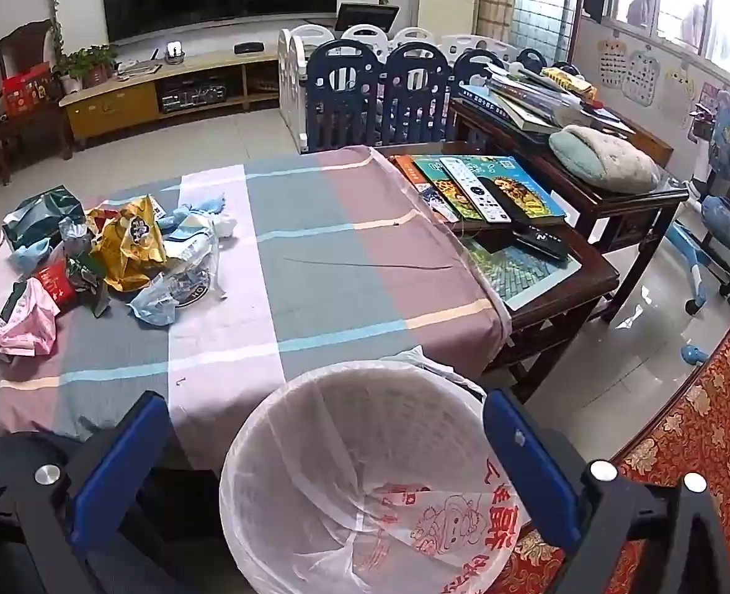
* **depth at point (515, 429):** 9.4 centimeters
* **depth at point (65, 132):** 173.4 centimeters
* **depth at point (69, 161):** 179.6 centimeters
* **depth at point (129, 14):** 167.8 centimeters
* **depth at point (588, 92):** 77.8 centimeters
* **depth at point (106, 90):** 167.6 centimeters
